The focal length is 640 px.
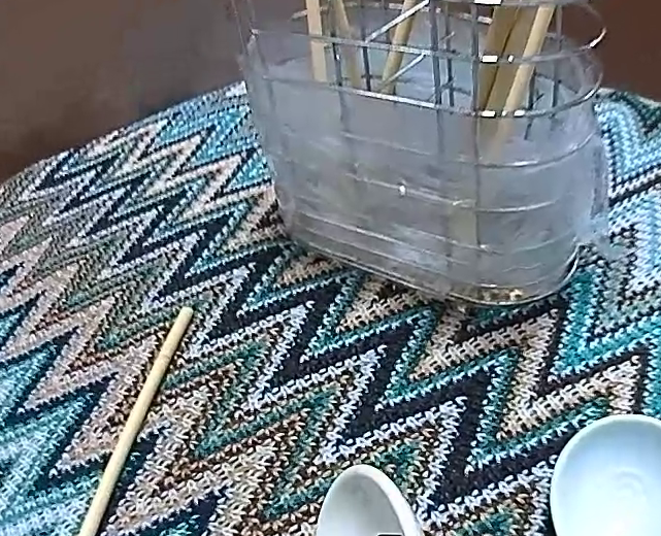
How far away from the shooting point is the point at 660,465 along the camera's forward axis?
0.555ft

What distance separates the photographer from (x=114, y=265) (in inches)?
12.36

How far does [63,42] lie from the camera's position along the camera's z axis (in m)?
0.39

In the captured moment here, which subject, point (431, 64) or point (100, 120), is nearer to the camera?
point (431, 64)

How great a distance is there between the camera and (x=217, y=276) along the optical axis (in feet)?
0.96

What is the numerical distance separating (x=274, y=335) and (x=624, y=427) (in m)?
0.14

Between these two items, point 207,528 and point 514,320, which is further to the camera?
point 514,320

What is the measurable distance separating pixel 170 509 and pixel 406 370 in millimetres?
102

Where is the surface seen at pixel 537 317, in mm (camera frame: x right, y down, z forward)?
(84, 19, 248)

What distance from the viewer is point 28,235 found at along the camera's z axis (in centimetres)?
35.2

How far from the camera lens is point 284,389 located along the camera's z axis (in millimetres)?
240

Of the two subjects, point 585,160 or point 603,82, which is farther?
point 603,82

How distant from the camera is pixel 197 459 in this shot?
0.22m

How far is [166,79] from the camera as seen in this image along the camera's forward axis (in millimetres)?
443

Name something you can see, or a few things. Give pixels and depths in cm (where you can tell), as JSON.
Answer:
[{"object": "wire caddy", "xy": [423, 144]}, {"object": "pale blue spoon", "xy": [624, 505], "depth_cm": 16.8}, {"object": "loose chopstick", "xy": [92, 527], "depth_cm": 20.1}]

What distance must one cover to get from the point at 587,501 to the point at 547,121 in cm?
12.2

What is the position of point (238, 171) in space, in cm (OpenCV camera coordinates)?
(-5.3, -5.6, 36.0)

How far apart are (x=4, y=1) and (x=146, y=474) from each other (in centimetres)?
32.6
